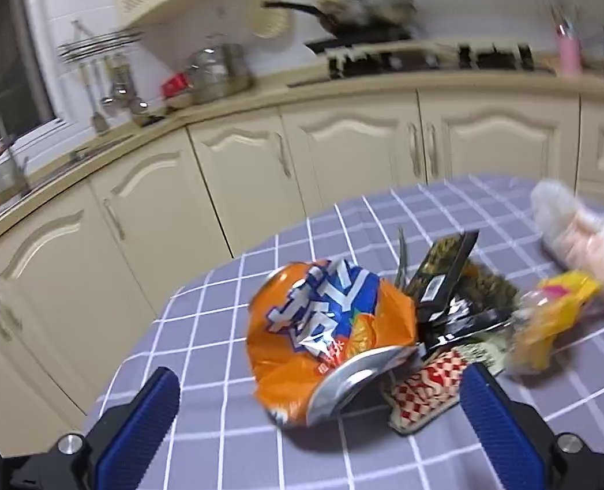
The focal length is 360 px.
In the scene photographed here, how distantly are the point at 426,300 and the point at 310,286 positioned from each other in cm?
7.0

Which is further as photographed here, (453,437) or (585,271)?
(585,271)

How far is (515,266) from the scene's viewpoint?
0.785 ft

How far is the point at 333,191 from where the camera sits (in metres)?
1.061

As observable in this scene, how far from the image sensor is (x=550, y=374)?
155mm

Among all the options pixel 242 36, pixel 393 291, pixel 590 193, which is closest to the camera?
pixel 393 291

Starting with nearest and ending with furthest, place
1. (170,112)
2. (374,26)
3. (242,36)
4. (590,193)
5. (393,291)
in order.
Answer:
1. (393,291)
2. (590,193)
3. (374,26)
4. (242,36)
5. (170,112)

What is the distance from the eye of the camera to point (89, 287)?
91.0cm

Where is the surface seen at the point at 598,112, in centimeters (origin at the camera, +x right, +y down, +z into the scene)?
(67.2, -32.5, 56.1)

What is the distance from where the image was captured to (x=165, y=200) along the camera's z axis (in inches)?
45.11

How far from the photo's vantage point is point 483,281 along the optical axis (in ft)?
0.668

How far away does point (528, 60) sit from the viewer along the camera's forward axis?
807 millimetres

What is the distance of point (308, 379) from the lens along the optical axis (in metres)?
0.176

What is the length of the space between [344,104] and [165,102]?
3.961 ft

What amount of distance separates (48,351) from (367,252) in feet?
3.137

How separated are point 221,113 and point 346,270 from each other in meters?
1.036

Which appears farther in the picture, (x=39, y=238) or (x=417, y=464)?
(x=39, y=238)

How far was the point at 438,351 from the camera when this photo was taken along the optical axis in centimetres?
18.5

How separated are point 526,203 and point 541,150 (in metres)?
0.550

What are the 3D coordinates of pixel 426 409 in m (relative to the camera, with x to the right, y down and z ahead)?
(0.061, 0.081, 0.156)

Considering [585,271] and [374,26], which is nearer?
[585,271]

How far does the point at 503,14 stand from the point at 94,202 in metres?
1.510

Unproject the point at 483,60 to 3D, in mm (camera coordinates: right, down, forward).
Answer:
(537, -569, 868)
